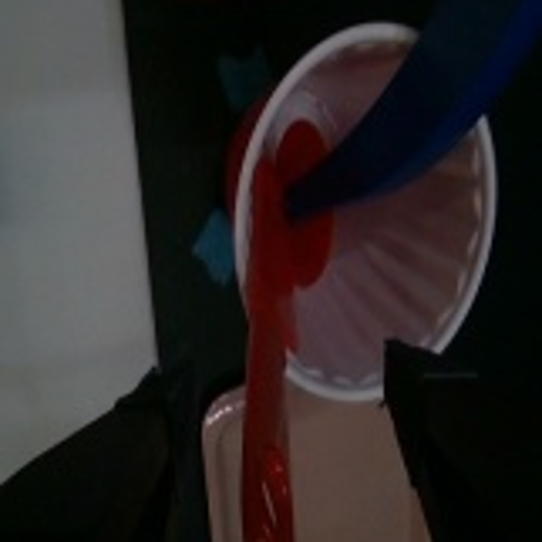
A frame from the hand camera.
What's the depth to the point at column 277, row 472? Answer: The distance between the lens and the point at column 277, row 472 is 13.1 cm.
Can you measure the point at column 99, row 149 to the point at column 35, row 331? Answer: The straight-line distance between the point at column 99, row 149 and the point at column 35, row 331 is 7.9 cm.
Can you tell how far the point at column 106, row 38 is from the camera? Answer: In this image, the depth of the point at column 106, row 38 is roughly 26.0 cm.
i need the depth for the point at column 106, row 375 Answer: In camera coordinates, the point at column 106, row 375 has a depth of 29.0 cm.
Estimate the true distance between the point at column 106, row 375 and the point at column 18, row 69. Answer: distance from the point at column 106, row 375 to the point at column 18, row 69 is roughly 12.4 cm
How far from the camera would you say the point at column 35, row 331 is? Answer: The camera depth at the point at column 35, row 331 is 27.4 cm.
